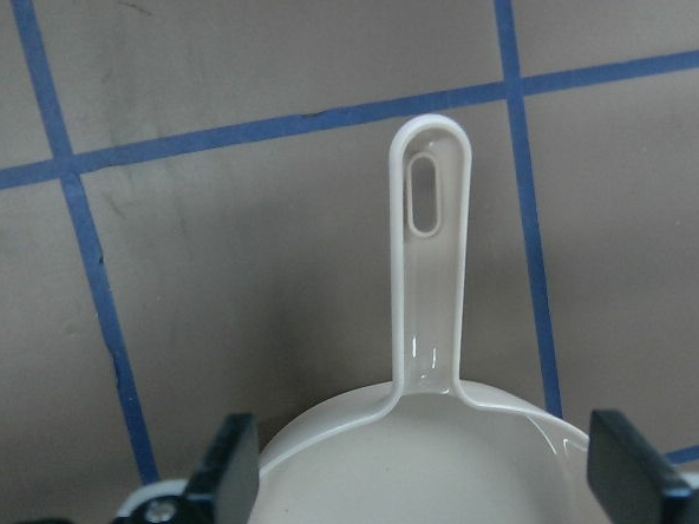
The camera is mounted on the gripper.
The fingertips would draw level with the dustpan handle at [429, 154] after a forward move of 16cm.
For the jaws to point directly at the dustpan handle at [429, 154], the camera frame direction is up.
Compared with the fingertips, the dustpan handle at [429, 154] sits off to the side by 1cm to the right.
